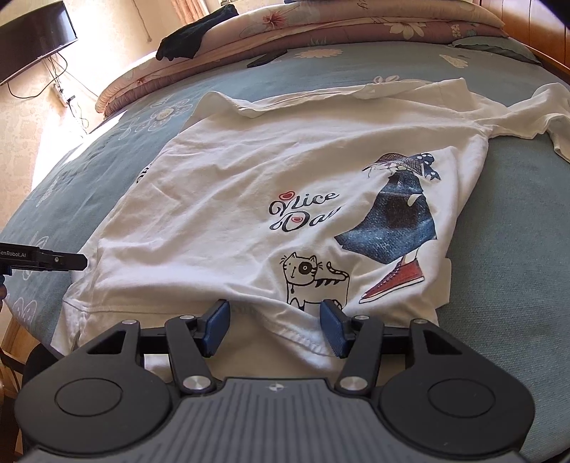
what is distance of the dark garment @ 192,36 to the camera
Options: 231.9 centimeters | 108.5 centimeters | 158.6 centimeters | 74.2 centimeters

74.2 centimeters

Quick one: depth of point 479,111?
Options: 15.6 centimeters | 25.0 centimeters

25.0 centimeters

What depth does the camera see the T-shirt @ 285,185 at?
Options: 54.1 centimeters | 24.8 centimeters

24.8 centimeters

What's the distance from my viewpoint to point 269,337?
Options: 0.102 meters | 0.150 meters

0.150 meters

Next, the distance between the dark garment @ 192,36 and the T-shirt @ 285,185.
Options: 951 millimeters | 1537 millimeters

951 millimeters

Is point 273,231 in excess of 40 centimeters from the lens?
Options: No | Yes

No

